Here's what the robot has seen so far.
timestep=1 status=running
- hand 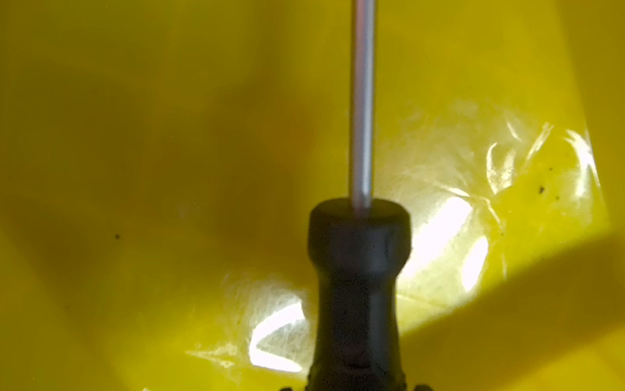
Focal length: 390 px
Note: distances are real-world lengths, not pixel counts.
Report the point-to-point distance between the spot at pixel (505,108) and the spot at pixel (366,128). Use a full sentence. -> The spot at pixel (505,108) and the spot at pixel (366,128) are 5.6 cm apart.
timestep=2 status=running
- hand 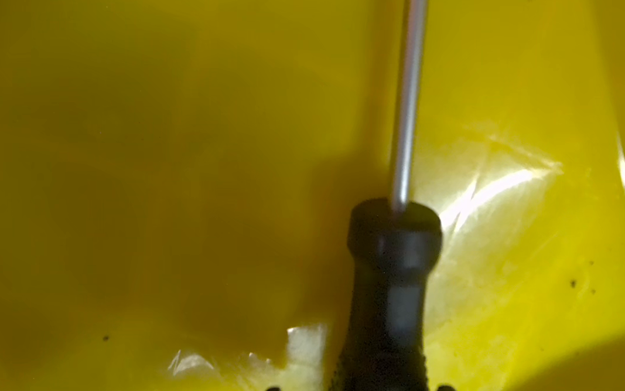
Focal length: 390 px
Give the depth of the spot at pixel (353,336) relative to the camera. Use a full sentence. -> The distance from the camera to the spot at pixel (353,336) is 8.9 cm.
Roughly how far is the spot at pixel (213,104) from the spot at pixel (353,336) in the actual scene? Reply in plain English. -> Straight-line distance, the spot at pixel (213,104) to the spot at pixel (353,336): 5.7 cm.
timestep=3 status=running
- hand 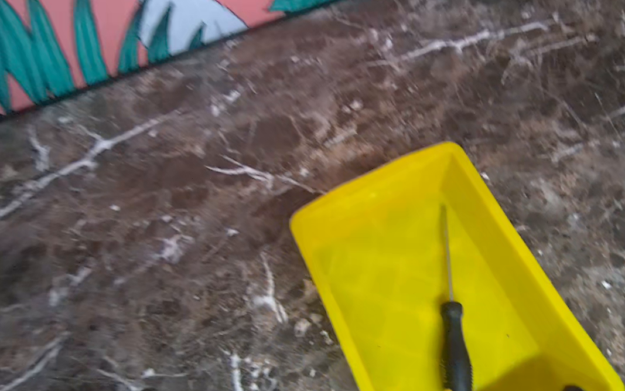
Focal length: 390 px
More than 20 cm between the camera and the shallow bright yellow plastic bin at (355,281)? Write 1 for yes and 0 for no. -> 1
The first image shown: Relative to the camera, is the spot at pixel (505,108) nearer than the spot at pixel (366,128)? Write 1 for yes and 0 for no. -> 0
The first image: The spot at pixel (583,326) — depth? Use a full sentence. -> By my estimate, the spot at pixel (583,326) is 12.0 cm from the camera.
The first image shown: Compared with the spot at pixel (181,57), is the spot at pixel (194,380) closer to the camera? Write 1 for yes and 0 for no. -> 0
